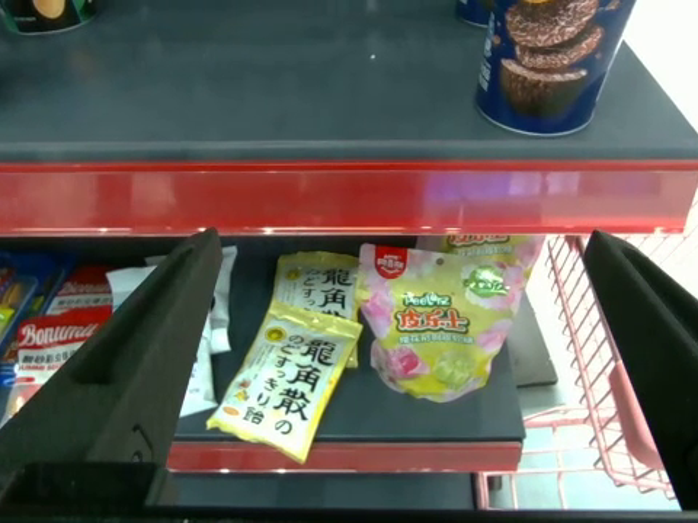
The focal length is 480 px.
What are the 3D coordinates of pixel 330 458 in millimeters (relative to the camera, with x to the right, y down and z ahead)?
(-21, 238, 579)

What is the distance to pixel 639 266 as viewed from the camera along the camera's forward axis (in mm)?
105

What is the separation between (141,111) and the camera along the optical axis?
277mm

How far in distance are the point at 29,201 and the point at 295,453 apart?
398 millimetres

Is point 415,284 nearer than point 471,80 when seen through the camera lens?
No

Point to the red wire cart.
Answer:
(596,381)

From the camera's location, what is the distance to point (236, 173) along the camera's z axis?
0.789 feet

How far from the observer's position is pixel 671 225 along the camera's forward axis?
257 mm

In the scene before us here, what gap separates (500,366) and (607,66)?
1.543 ft

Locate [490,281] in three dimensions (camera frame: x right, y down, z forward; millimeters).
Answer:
(150, 21, 498)

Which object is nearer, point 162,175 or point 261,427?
point 162,175

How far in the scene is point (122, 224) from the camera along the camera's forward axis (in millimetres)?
253

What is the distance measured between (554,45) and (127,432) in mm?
224

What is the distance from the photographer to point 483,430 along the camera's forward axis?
0.573 metres

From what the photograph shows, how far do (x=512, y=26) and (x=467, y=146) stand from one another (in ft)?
0.188

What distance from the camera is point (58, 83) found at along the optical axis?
307mm

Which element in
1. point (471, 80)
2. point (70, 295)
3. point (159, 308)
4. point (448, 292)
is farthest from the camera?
point (70, 295)

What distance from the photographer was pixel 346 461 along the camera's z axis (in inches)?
22.93
